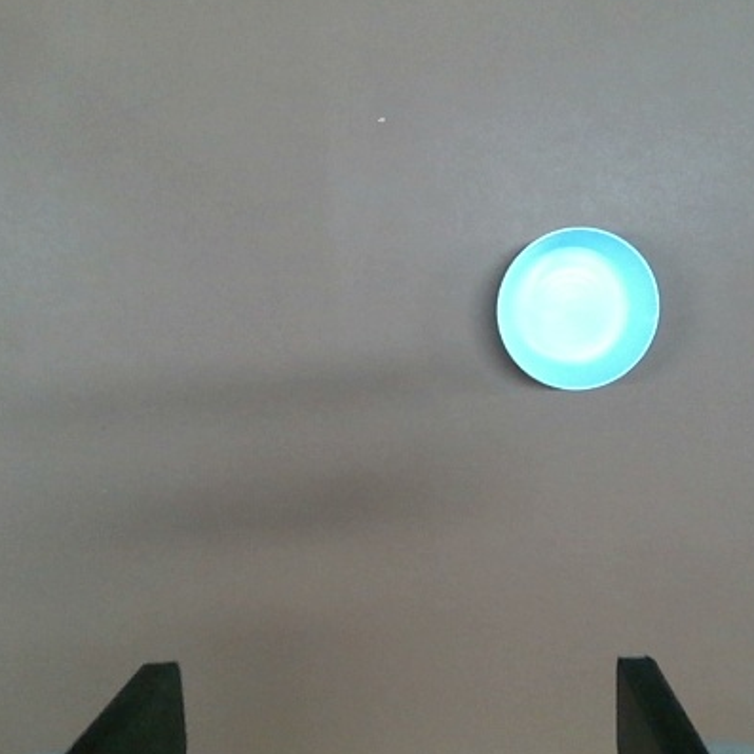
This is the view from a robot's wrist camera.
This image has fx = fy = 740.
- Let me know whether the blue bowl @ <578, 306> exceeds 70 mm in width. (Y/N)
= Y.
